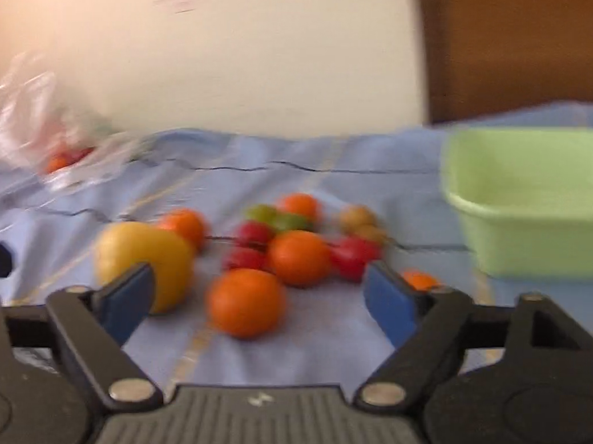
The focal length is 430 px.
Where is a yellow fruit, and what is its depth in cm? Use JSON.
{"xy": [129, 243], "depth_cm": 23.2}
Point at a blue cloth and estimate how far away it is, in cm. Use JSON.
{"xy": [306, 346], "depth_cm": 20.6}
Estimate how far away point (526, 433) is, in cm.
4.1
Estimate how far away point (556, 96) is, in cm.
40.9
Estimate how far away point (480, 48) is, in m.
0.429
